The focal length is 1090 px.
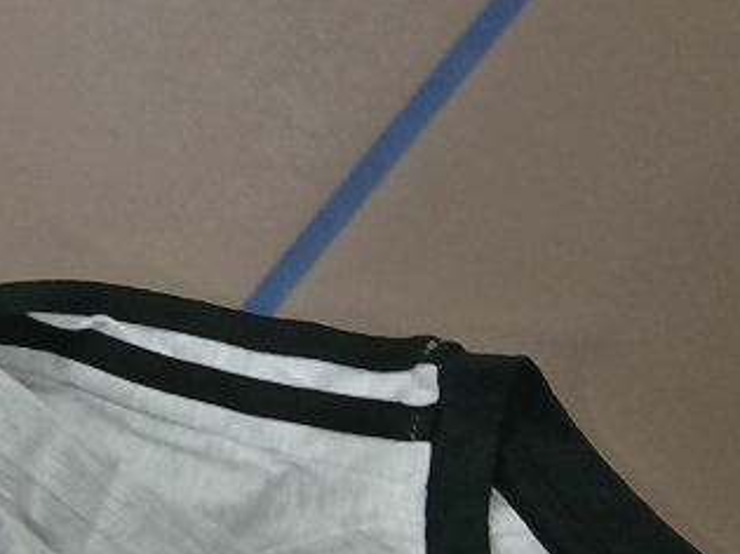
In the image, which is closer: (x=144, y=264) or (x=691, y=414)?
(x=691, y=414)

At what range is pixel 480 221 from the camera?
331mm

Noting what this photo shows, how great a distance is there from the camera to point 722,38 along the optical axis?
1.108 feet

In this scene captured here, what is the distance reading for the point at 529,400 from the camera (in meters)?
0.311

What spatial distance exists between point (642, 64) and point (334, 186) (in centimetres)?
9.8

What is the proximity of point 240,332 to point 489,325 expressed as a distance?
7.4 cm

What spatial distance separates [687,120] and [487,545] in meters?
0.137

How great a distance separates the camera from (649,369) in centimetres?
31.3

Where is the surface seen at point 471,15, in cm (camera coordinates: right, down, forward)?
(3.1, -8.1, 35.1)

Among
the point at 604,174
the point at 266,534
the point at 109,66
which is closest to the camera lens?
the point at 266,534

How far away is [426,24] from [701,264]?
11.2 cm

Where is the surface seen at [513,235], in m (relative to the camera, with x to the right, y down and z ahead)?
(0.042, -0.012, 0.329)

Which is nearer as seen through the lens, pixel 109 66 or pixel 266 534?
pixel 266 534

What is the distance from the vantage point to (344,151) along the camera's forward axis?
13.50 inches

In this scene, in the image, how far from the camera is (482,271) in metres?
0.327

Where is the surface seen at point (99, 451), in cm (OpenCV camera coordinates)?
(-8.1, 5.2, 31.7)

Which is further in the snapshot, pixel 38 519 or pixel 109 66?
pixel 109 66

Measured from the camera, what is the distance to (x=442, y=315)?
0.324 meters

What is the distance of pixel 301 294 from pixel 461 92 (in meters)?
0.079

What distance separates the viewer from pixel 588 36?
1.128 feet

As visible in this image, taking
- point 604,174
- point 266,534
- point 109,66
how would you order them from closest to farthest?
point 266,534 < point 604,174 < point 109,66

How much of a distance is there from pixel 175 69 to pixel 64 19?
1.76 inches

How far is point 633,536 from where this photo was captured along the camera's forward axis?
29.7cm
